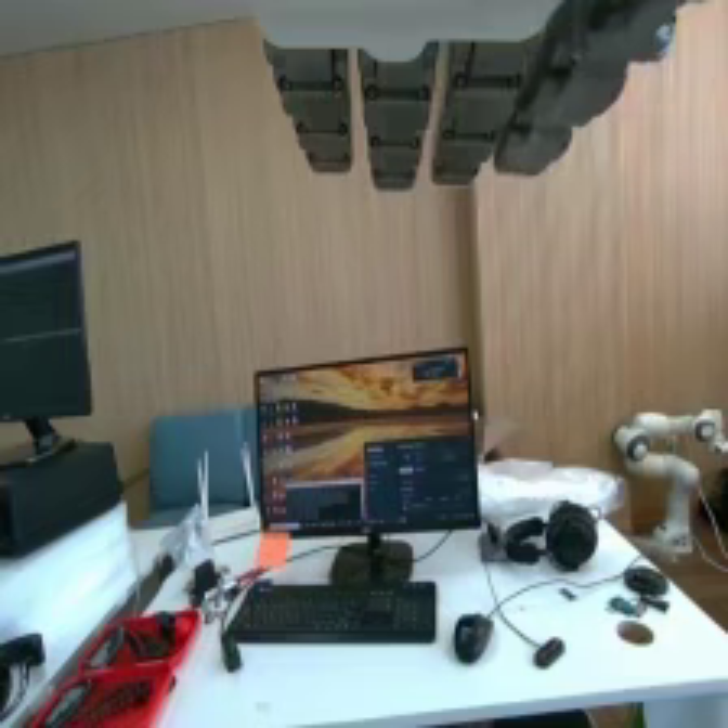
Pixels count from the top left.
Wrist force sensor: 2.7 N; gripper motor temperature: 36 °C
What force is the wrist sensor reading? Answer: The wrist force sensor reads 2.7 N.
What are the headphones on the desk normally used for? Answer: They are worn over the ears to listen to sound.
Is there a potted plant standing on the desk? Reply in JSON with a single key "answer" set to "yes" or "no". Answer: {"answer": "no"}
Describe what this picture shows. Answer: A white desk holds a monitor, a black keyboard, a mouse, headphones and red trays of small items, with a wood-panelled wall behind it and a white robot arm off to the right.
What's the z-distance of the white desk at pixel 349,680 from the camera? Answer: ~0.79 metres
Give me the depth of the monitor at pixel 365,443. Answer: ~1.08 metres
